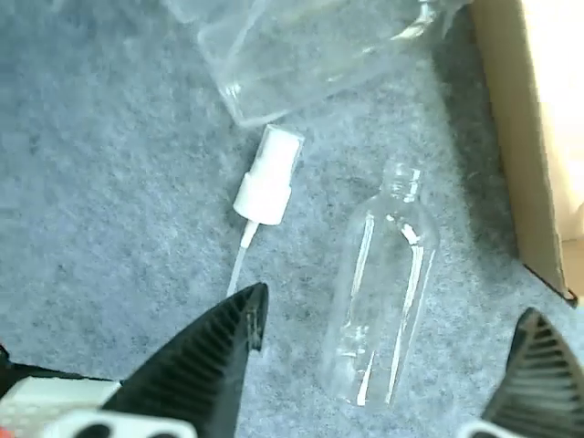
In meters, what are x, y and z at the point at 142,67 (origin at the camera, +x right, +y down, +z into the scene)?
(-0.068, -0.065, 0.177)

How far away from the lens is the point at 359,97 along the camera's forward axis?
18.4cm

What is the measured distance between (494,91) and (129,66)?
0.516ft

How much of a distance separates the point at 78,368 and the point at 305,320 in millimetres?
122

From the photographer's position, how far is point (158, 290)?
8.17 inches

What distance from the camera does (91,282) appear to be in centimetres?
20.4

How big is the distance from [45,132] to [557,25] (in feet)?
0.754

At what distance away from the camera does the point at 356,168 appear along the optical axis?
0.632 ft

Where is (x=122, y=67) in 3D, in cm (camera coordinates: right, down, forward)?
(-7.7, -6.5, 17.6)

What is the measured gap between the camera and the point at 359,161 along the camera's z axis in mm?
192

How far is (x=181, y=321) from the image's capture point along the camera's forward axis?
213 mm

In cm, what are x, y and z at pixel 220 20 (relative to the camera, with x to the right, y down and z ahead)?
(-3.4, -8.3, 17.3)

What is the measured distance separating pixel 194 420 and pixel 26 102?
0.166 meters

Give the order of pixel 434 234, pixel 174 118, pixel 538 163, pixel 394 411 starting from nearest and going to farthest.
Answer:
1. pixel 538 163
2. pixel 174 118
3. pixel 434 234
4. pixel 394 411

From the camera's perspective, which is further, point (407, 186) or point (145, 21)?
point (407, 186)

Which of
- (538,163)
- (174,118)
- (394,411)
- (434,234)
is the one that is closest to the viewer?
(538,163)

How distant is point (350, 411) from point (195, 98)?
187 millimetres

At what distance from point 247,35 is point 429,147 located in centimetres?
9.5

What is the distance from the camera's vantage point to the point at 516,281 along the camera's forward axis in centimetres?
21.3

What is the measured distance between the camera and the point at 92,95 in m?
0.179

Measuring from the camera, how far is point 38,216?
0.634 ft

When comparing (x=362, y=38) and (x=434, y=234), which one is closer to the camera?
(x=362, y=38)
